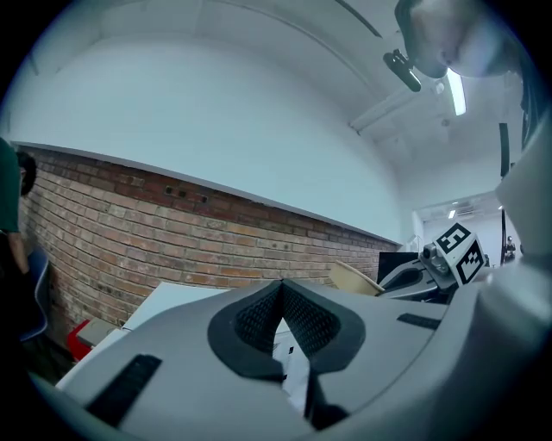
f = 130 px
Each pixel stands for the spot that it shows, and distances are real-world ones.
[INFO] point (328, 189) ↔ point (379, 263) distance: 0.956 m.
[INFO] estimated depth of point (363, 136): 1.594 m.
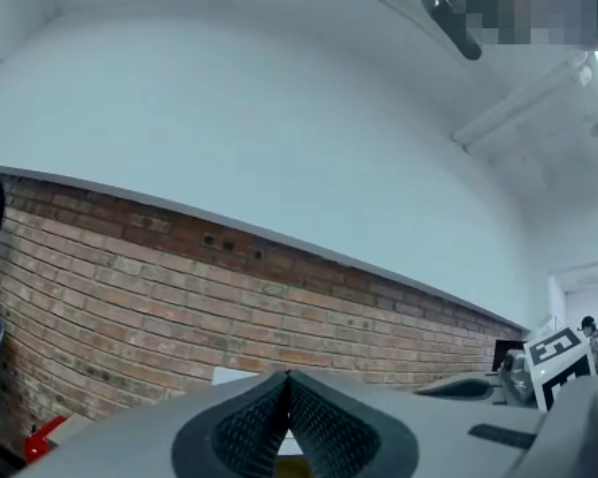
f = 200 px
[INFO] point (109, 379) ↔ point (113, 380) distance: 0.017 m.
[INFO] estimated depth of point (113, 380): 0.441 m.
